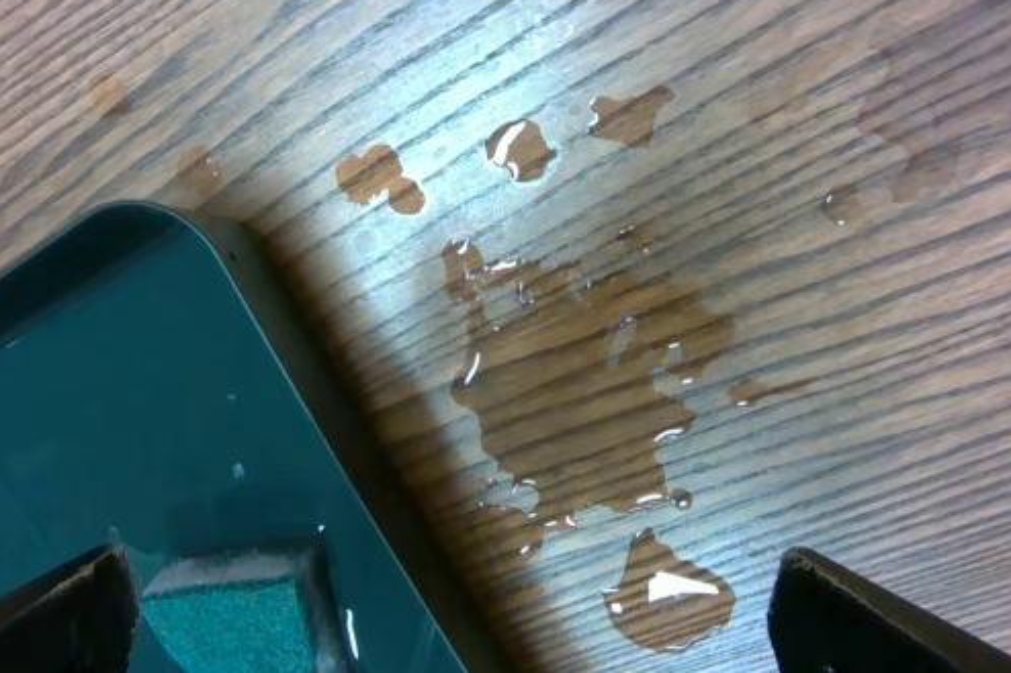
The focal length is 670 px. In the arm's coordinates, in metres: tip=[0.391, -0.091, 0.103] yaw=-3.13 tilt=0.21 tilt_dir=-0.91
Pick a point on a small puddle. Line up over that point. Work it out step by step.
Small puddle: at (590, 383)
Where the gripper would land: (498, 362)
Offset right in the image ≈ 0.028 m
Offset up in the image ≈ -0.005 m
Image right, in the arm's axes = (cos(yaw), sin(yaw)) = (cos(-3.13), sin(-3.13)) = (-1.000, -0.012)
Image up, in the arm's axes = (-sin(yaw), cos(yaw)) = (0.012, -1.000)
Move = offset right × image right + offset up × image up = 0.028 × (-1.000, -0.012) + (-0.005) × (0.012, -1.000) = (-0.028, 0.005) m
New position = tip + move = (0.391, -0.091) + (-0.028, 0.005) = (0.363, -0.086) m
Length of the move = √((-0.028)² + 0.005²) = 0.028 m
Lined up already (within 0.02 m)? 0.028 ≥ 0.02, so no
